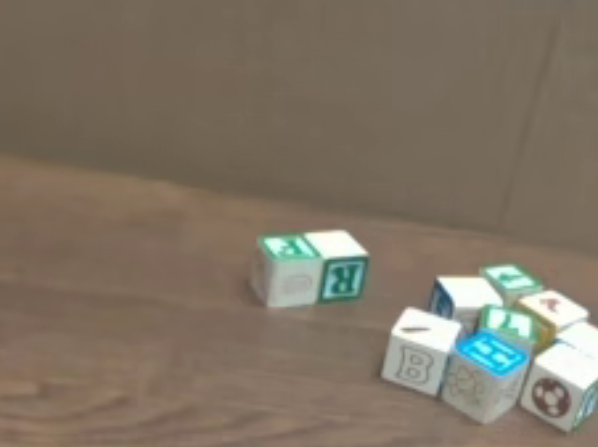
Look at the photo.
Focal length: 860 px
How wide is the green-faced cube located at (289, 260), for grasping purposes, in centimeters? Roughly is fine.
4 centimeters wide.
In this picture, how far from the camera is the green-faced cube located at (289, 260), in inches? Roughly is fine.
I'd say 19 inches.
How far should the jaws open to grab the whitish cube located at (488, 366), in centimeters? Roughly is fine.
I'd say 3 centimeters.
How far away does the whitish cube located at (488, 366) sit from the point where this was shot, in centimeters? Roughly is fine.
It's 42 centimeters away.
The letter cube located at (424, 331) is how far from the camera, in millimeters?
That's 435 millimeters.
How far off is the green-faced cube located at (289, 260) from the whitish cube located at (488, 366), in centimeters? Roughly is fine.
Straight line: 13 centimeters.
